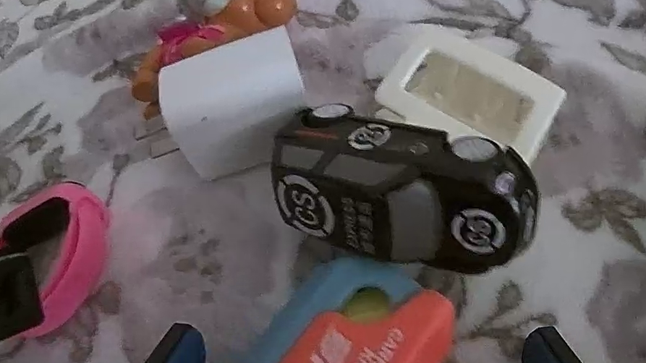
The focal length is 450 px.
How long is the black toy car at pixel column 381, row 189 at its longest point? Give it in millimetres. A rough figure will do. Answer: About 67 mm.
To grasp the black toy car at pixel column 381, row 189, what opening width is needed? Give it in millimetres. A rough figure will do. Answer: About 33 mm.
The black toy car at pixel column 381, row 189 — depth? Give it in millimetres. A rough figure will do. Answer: About 98 mm.
